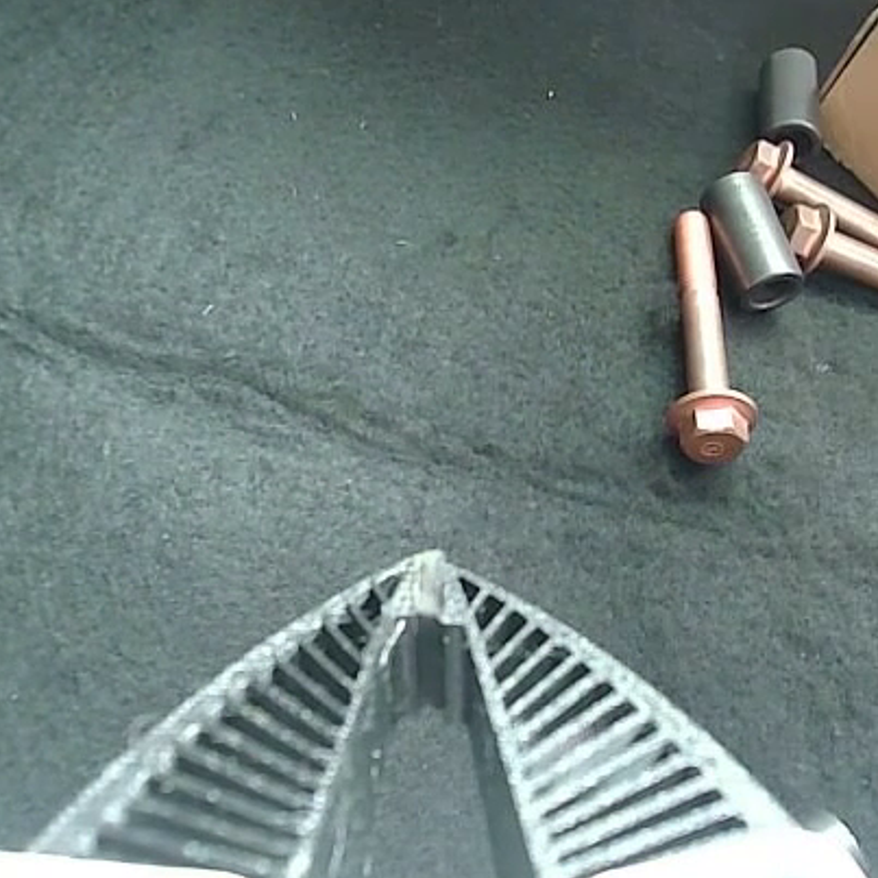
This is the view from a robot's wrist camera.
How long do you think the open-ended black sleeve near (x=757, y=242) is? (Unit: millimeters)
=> 37 mm.
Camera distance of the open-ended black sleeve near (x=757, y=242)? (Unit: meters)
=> Close to 0.250 m.
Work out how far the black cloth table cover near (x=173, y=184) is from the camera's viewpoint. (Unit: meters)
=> Looks like 0.224 m.
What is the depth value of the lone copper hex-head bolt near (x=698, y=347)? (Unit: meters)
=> 0.235 m, roughly.
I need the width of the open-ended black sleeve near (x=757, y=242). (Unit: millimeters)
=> The open-ended black sleeve near (x=757, y=242): about 16 mm.
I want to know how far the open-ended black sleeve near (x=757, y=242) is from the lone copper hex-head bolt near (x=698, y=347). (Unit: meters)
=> It comes to 0.037 m.
